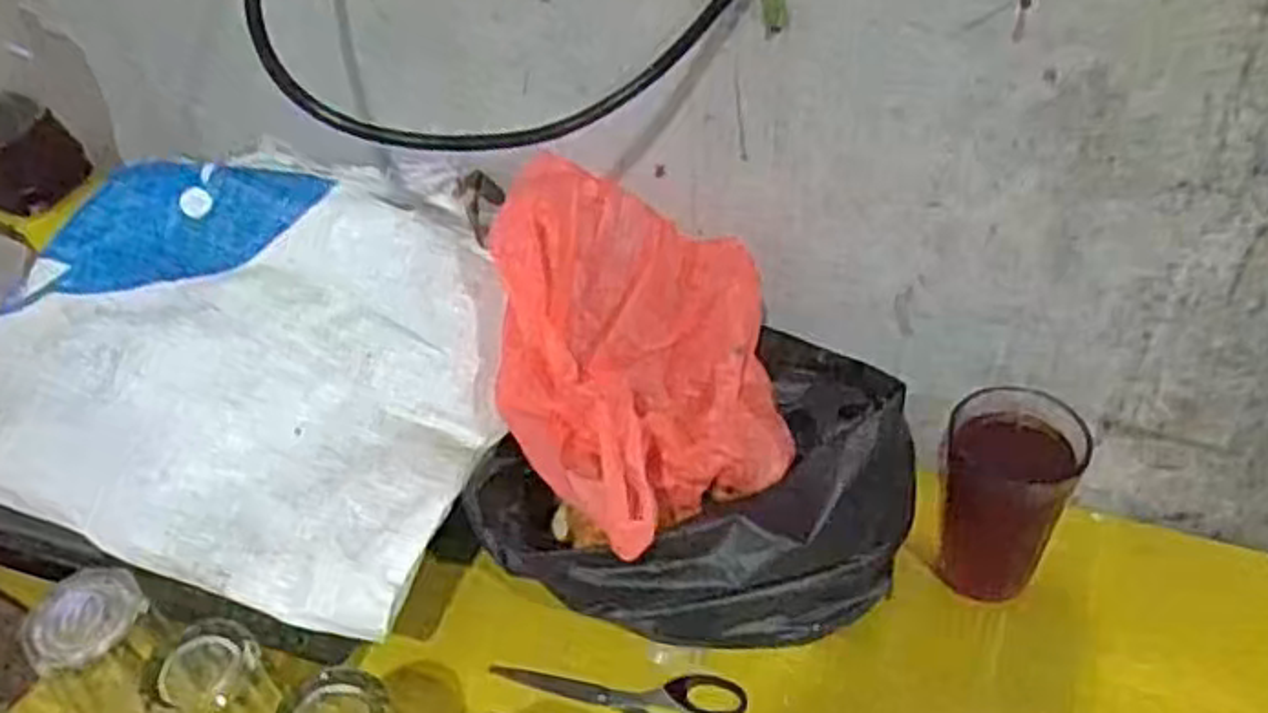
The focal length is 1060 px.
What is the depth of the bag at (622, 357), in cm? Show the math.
Endpoints: (619, 184), (622, 560)
Actual size ≈ 21.8 cm
Apparent size = √((622 − 619)² + (560 − 184)²) = 376 px
Depth = focal length × actual size ÷ apparent size = 1060 × 21.8 ÷ 376 = 61.5 cm
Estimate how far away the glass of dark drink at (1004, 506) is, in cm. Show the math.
Endpoints: (1048, 393), (950, 588)
Actual size ≈ 13.3 cm
Apparent size = √((1048 − 950)² + (588 − 393)²) = 218 px
Depth = focal length × actual size ÷ apparent size = 1060 × 13.3 ÷ 218 = 64.7 cm
